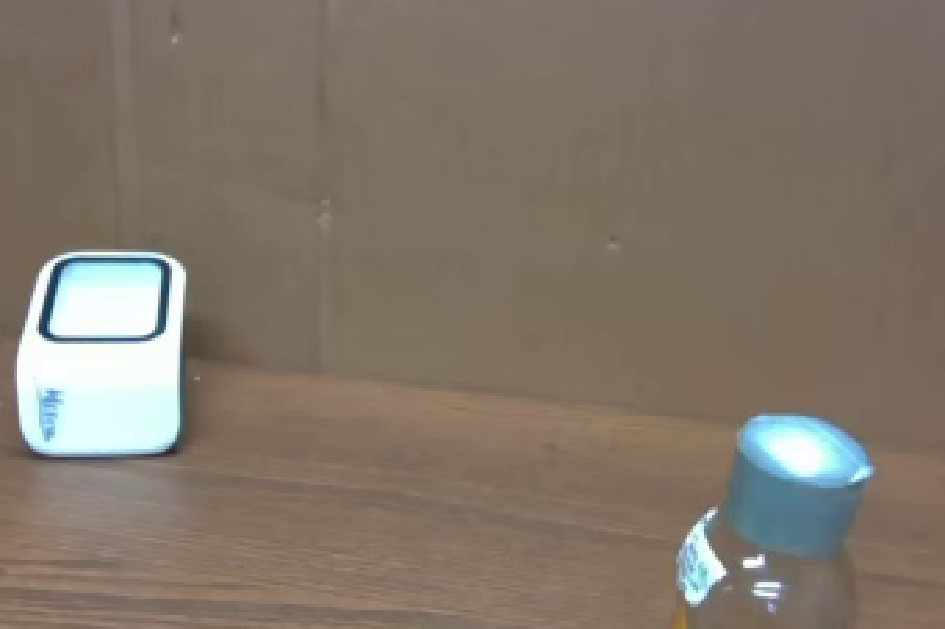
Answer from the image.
To reach the small white scanner, does the white printed label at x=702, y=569 need to go left or right, judging by the image?
=> left
Quick check: is the small white scanner narrow enough for fingers that open to 60 mm? (yes/no)
=> No
which way does the white printed label move in the image to get to the small white scanner, up or down?
=> up
i need to know: does the small white scanner go farther from the camera or closer to the camera when it's moved to the white printed label?
=> closer
